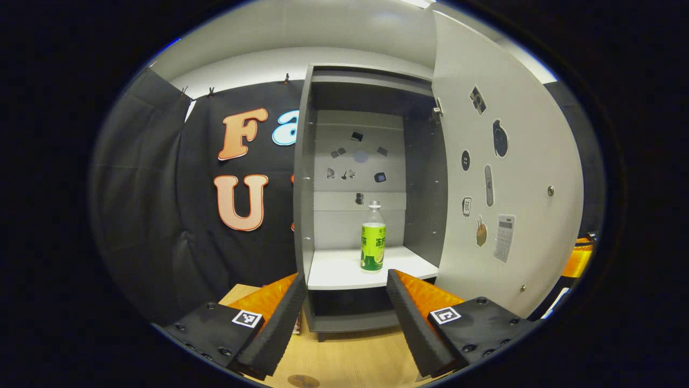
**Along the viewing direction, how far away is pixel 405,197?**
26.1 inches

**Along the viewing direction, how far away is pixel 334,150?**
25.8 inches

**Along the viewing direction, how far away is pixel 397,219?**
26.4 inches

**Along the viewing direction, how far away is pixel 427,122?**
18.5 inches

**Along the viewing direction, how far away is pixel 352,247?**
26.1 inches

